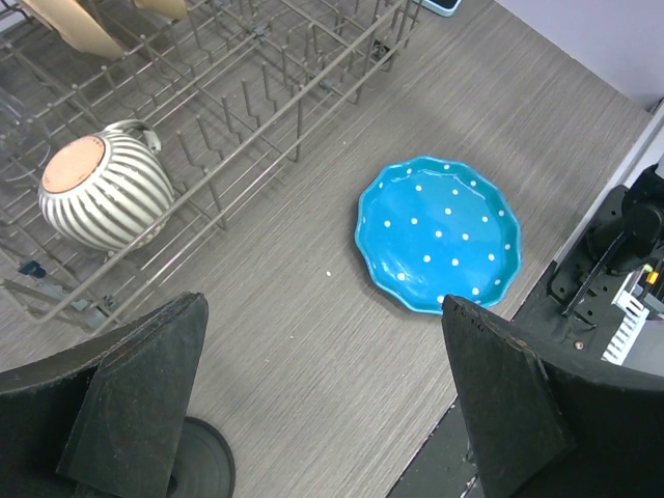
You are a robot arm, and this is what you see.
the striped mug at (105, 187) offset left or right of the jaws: left: 17.1 centimeters
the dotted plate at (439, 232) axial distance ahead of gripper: 23.9 centimeters
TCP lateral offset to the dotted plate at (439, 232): right: 13.0 centimeters
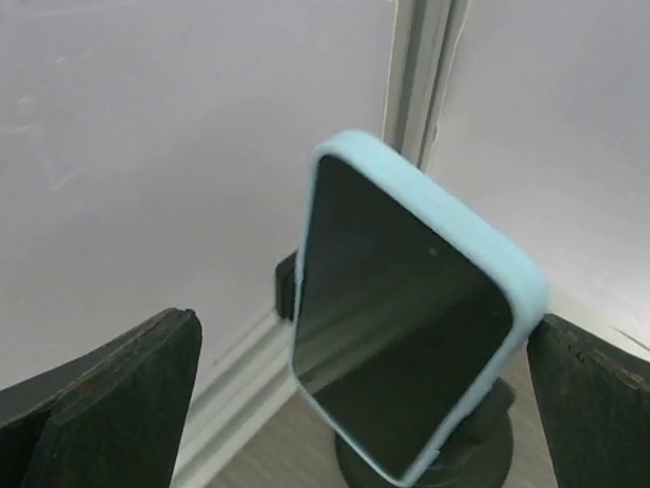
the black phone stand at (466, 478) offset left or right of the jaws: right: 5.8 centimeters
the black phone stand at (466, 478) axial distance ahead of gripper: 3.4 centimeters
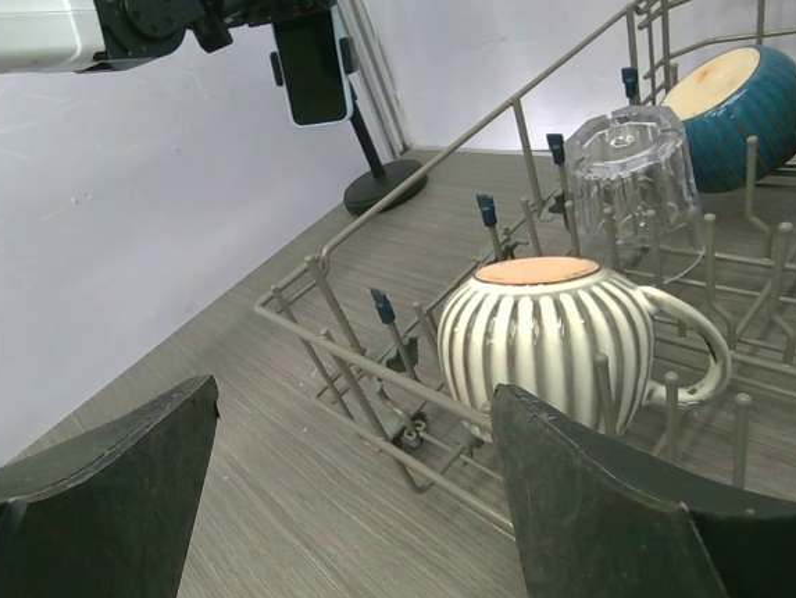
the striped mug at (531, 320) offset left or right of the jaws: right: 7.3 centimeters
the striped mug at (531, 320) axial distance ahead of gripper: 6.8 centimeters
